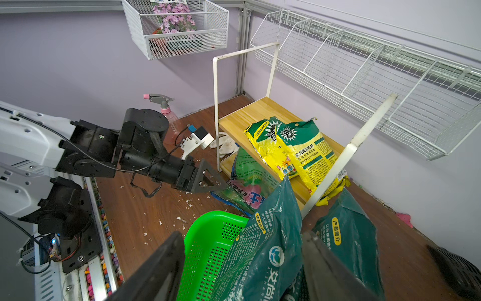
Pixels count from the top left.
How far left/right must the TCP travel to sit in line with the dark teal bag located at x=262, y=255?
(A) left by 0.9 in (B) right by 0.9 in
Answer: (B) right by 0.9 in
How much more must the gripper move forward for its fingers to be level with the dark teal bag located at x=262, y=255?
(A) 1.1 in (B) 1.6 in (C) 0.7 in (D) 2.3 in
Answer: (D) 2.3 in
